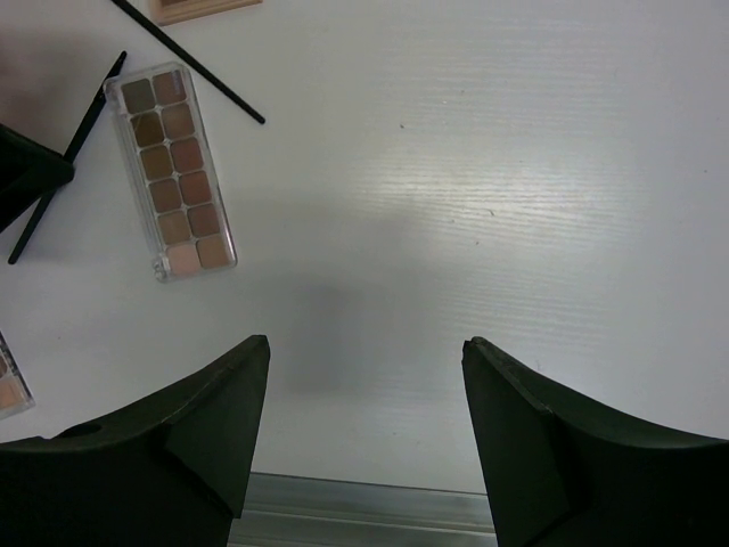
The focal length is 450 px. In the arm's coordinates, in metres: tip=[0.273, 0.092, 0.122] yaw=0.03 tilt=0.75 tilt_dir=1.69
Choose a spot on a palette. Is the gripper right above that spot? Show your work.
Palette: at (161, 130)
Going straight down, the gripper lands at: (384, 287)
Gap right in the picture ~ -0.141 m
Gap up in the picture ~ 0.101 m
Picture right, in the arm's axes = (cos(yaw), sin(yaw)) = (cos(0.03), sin(0.03)) = (1.000, 0.030)
Picture up, in the arm's axes = (-sin(yaw), cos(yaw)) = (-0.030, 1.000)
Move = gap right * picture right + gap up * picture up = -0.141 * (1.000, 0.030) + 0.101 * (-0.030, 1.000) = (-0.144, 0.097) m
Target = tip + move = (0.273, 0.092) + (-0.144, 0.097) = (0.129, 0.189) m
Distance to move = sqrt((-0.144)**2 + 0.097**2) = 0.174 m
Lined up (within 0.02 m)? 0.174 >= 0.02, so no
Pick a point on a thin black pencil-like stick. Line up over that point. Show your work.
Thin black pencil-like stick: at (163, 37)
Going straight down, the gripper lands at: (384, 287)
Gap right in the picture ~ -0.135 m
Gap up in the picture ~ 0.157 m
Picture right, in the arm's axes = (cos(yaw), sin(yaw)) = (cos(0.03), sin(0.03)) = (1.000, 0.030)
Picture up, in the arm's axes = (-sin(yaw), cos(yaw)) = (-0.030, 1.000)
Move = gap right * picture right + gap up * picture up = -0.135 * (1.000, 0.030) + 0.157 * (-0.030, 1.000) = (-0.140, 0.153) m
Target = tip + move = (0.273, 0.092) + (-0.140, 0.153) = (0.133, 0.245) m
Distance to move = sqrt((-0.140)**2 + 0.153**2) = 0.207 m
Lined up already (within 0.02 m)? 0.207 >= 0.02, so no
